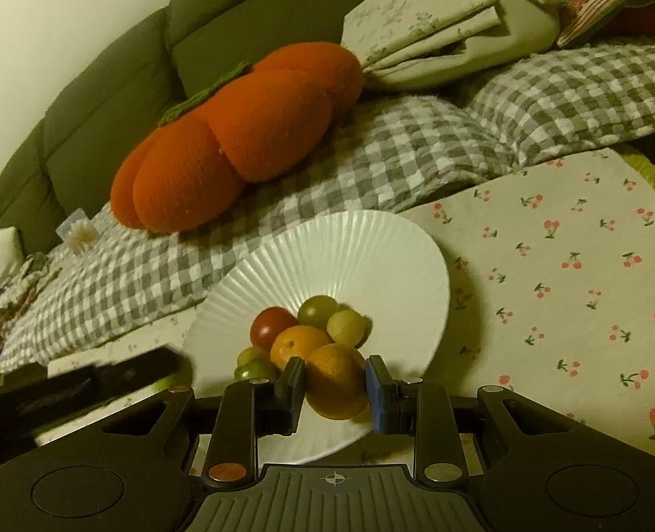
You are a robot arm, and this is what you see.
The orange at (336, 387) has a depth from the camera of 12.7 centimeters.
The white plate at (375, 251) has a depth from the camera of 27.5 centimeters.
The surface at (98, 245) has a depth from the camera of 55.8 centimeters.
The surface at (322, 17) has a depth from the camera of 64.2 centimeters.
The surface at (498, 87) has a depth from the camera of 36.1 centimeters.
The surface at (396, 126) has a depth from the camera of 36.9 centimeters.
